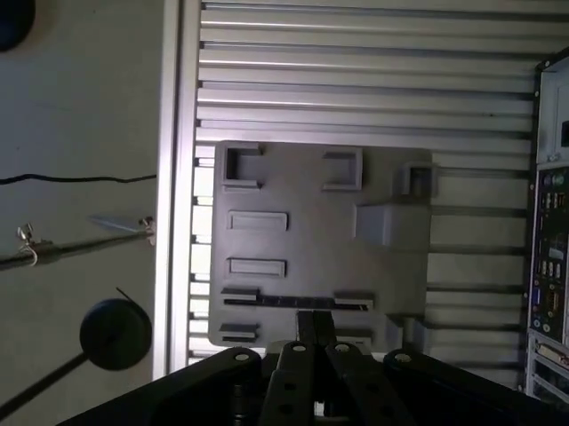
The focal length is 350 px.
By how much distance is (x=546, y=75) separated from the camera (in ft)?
1.115

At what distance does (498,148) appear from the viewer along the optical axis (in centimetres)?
35.2

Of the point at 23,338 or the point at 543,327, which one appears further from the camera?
the point at 23,338

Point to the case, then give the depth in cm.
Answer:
(553, 267), 31.7 cm

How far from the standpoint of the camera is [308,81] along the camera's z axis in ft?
1.164

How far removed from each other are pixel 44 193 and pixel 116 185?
0.819 ft

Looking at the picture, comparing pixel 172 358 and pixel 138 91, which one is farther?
pixel 138 91

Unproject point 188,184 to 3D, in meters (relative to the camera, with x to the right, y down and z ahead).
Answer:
(-0.098, -0.033, 0.359)

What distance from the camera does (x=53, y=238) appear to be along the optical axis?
3.843ft

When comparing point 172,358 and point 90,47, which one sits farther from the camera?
point 90,47

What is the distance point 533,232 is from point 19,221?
55.60 inches

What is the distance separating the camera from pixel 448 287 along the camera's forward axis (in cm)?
35.7

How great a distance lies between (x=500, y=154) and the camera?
1.157 ft

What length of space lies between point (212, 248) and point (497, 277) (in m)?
0.291

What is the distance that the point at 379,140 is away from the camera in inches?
13.94

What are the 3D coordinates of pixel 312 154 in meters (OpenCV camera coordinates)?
(0.027, -0.062, 0.349)

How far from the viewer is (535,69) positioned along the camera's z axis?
34.9cm

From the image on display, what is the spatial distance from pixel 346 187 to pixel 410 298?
134 millimetres
